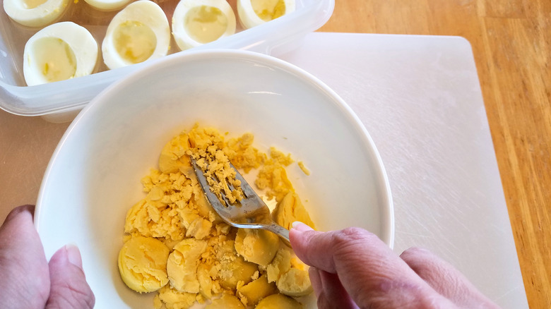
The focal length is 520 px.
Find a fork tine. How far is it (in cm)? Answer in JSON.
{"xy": [207, 186], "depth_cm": 34.6}
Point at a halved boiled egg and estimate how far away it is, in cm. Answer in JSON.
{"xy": [59, 53], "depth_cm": 39.5}
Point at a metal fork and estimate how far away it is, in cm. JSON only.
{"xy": [242, 207], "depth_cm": 34.1}
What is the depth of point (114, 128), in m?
0.330
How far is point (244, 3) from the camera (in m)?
0.407
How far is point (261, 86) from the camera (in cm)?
35.0
